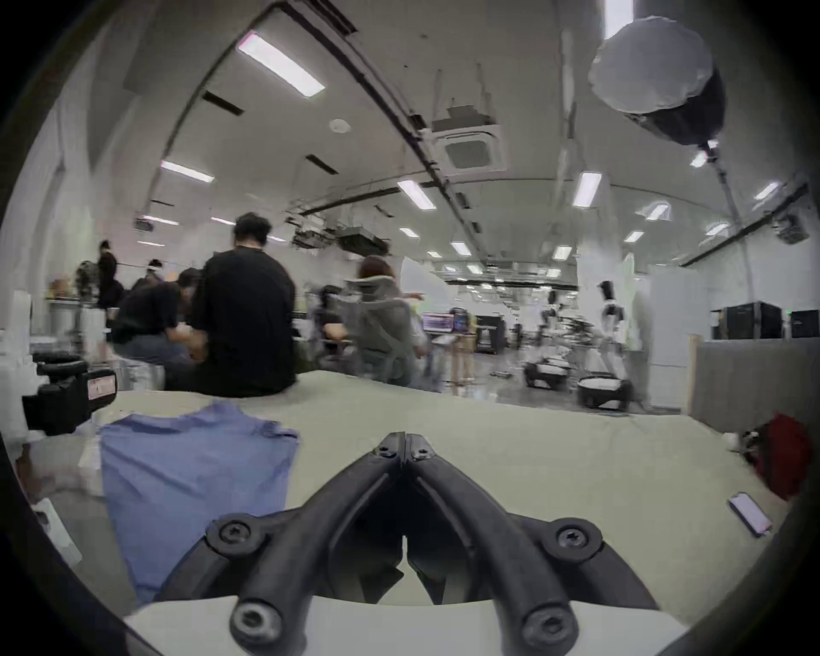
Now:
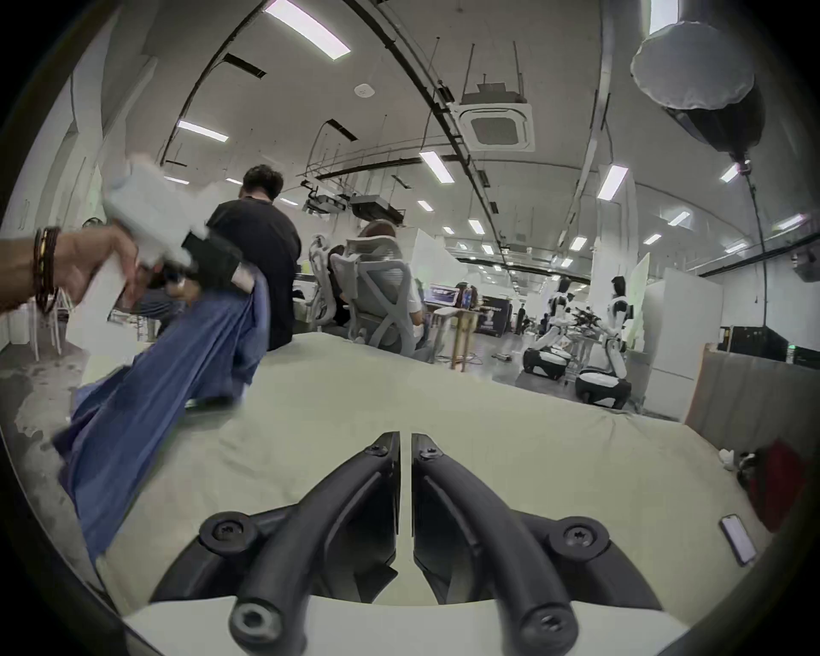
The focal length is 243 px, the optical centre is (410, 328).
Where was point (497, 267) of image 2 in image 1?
[486, 285]
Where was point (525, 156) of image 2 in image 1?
[500, 174]
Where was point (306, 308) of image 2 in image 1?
[305, 345]
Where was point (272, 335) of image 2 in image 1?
[277, 376]
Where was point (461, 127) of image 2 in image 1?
[436, 153]
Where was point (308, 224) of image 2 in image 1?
[297, 261]
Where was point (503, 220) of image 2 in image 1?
[486, 239]
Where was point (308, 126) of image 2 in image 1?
[289, 163]
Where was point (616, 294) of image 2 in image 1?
[605, 298]
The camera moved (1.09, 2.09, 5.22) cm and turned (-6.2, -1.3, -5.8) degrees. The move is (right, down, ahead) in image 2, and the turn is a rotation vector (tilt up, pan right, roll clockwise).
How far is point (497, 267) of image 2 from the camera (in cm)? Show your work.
Same point in image 1: (486, 285)
Lens distortion: small
Corrected for the turn = (486, 285) rotated by (6.2, 1.3, 5.8) degrees = (499, 265)
Disparity in x = 499 − 497 = 2 px, too small to triangulate
Estimated depth ≈ 703.8 cm
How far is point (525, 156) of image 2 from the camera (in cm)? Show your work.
Same point in image 1: (500, 174)
Lens distortion: too large to triangulate
Estimated depth ≈ 455.4 cm
